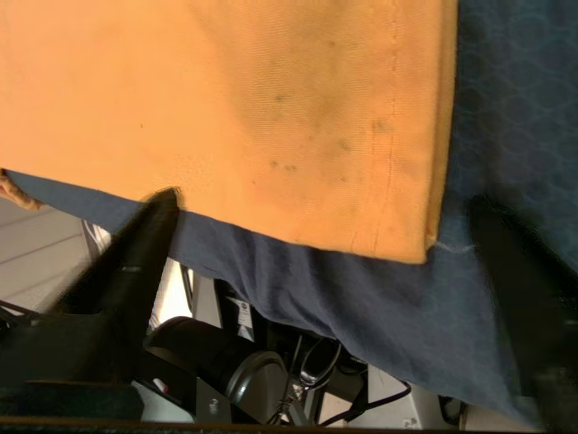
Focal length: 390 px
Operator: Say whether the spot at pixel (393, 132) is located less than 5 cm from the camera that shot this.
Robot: No.
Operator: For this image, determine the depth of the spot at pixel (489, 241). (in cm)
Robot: 10.0 cm.
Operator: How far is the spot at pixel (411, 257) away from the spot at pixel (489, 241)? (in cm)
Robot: 2.9 cm.
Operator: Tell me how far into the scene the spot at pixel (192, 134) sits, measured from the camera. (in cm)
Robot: 16.6 cm.
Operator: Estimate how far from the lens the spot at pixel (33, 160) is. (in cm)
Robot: 28.8 cm.
